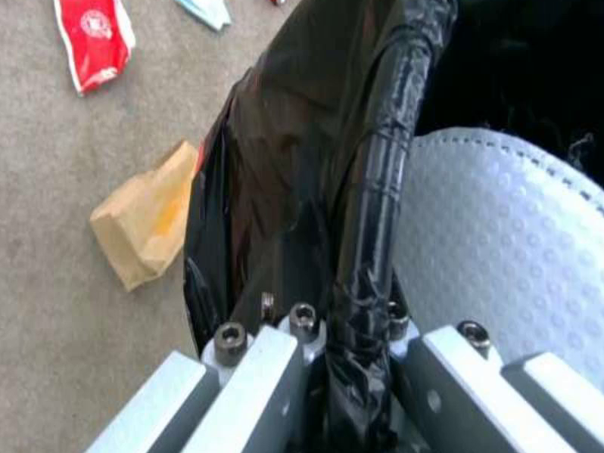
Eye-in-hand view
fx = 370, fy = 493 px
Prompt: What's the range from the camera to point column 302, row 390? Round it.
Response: 9 centimeters

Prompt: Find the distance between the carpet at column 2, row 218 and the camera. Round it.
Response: 44 centimeters

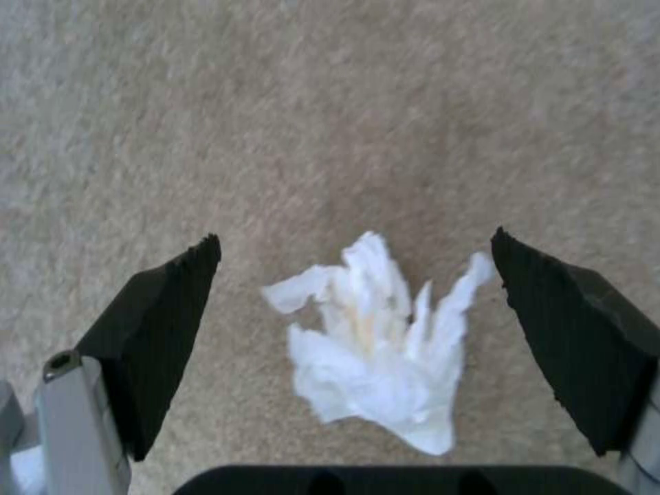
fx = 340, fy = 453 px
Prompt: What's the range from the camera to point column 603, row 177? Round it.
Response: 13 centimeters

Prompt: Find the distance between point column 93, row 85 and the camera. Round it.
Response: 20 centimeters

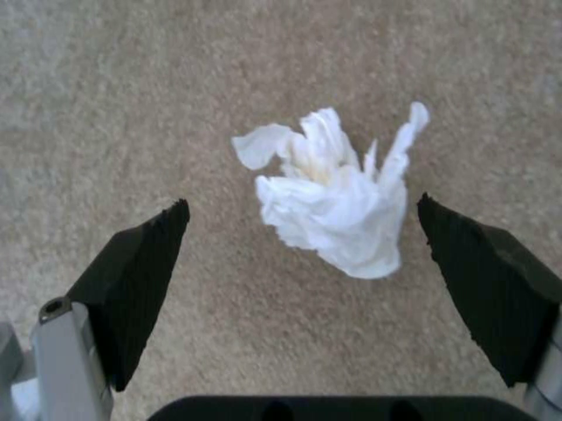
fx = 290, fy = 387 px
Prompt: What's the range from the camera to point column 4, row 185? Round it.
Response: 21 centimeters

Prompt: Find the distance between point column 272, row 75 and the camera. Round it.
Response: 16 centimeters

